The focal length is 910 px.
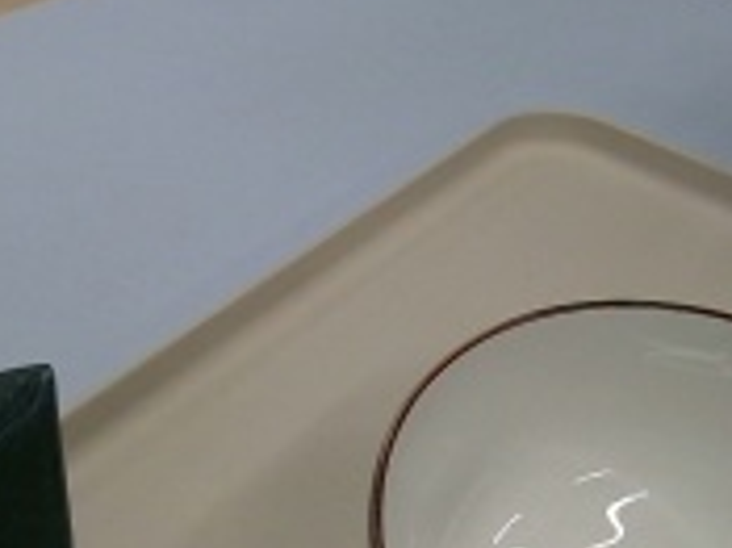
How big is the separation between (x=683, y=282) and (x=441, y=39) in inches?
7.27

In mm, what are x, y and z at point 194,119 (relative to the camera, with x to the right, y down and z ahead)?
(-67, -60, 363)

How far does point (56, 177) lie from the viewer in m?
0.33

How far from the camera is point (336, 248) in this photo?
292mm

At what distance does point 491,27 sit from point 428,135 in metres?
0.11

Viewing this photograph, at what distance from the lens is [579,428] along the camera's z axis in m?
0.19

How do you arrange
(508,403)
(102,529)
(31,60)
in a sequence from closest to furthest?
(508,403), (102,529), (31,60)

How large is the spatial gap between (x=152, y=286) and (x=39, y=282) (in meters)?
0.04

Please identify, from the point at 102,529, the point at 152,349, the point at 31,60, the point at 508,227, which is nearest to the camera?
the point at 102,529

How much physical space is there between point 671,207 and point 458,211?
8.0cm

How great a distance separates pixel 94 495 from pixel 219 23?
270mm

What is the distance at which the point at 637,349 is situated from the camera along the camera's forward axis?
19.1cm

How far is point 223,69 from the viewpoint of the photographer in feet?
1.30

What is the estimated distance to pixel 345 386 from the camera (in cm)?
25.5

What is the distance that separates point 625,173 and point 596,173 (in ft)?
0.04

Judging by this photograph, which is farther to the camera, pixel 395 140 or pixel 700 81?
pixel 700 81

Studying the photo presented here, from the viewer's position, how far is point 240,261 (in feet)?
0.97

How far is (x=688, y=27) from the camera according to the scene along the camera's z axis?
462 millimetres

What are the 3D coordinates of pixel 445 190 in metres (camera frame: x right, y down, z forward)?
(0.028, -0.029, 0.330)

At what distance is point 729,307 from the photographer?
11.58 inches

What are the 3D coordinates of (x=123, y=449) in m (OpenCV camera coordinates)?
(-0.063, 0.045, 0.231)

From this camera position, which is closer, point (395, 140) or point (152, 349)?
point (152, 349)
